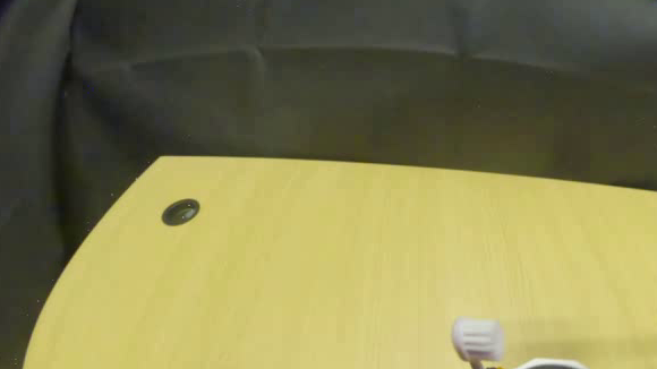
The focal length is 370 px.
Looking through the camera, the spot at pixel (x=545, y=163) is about 48 cm away.
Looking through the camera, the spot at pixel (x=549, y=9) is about 36 cm away.
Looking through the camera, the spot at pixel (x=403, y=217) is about 42 cm away.
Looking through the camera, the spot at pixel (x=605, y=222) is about 37 cm away.
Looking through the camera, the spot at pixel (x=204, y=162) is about 59 cm away.
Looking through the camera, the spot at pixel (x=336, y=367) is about 26 cm away.
